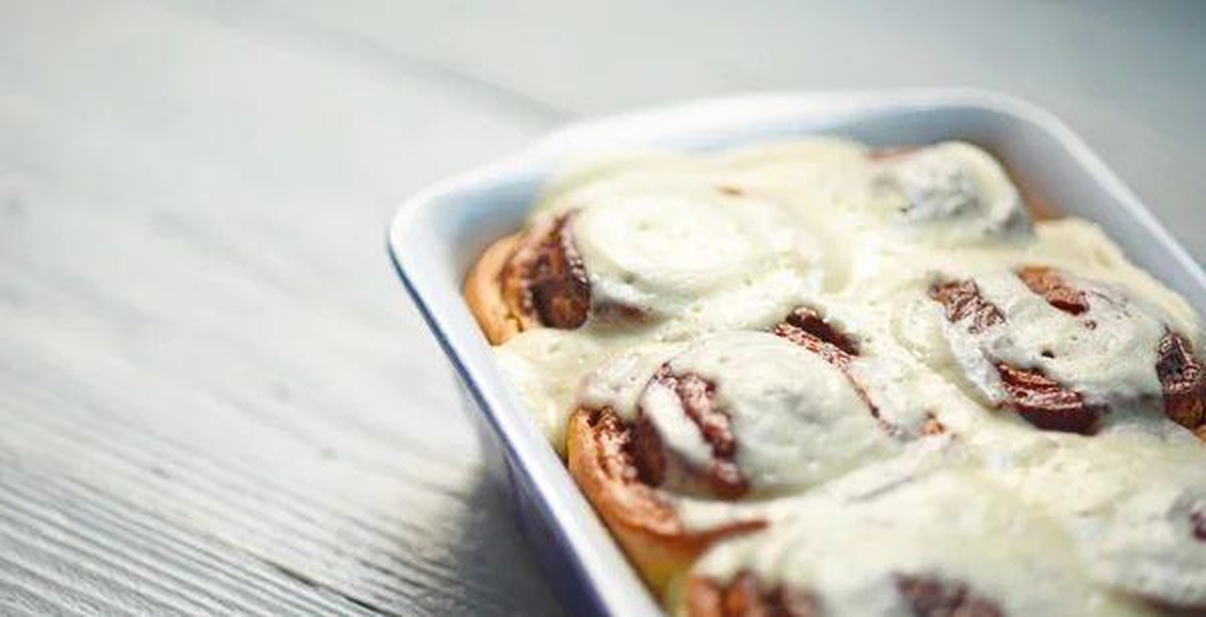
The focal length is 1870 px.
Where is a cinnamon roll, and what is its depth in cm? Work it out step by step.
Location: (646, 264)
Edges: (469, 284), (815, 244)
Span in the image = √((815 - 469)² + (284 - 244)²) = 348 px
Actual span ≈ 8.5 cm
Distance = focal length × actual span / span in the image = 1870 × 8.5 / 348 = 45.7 cm
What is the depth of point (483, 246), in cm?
48.7
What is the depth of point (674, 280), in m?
0.447
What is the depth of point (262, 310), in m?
0.576
